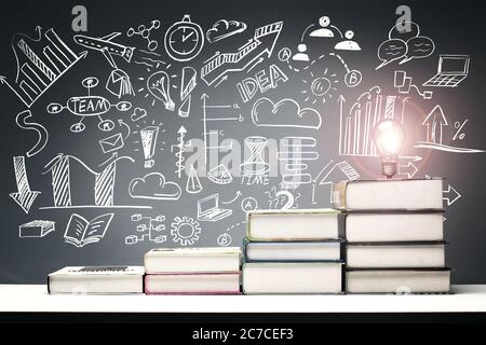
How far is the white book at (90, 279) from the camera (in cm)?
218.2
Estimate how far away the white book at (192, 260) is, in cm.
218.0
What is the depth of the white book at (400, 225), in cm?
218.2
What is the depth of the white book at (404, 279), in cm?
216.4
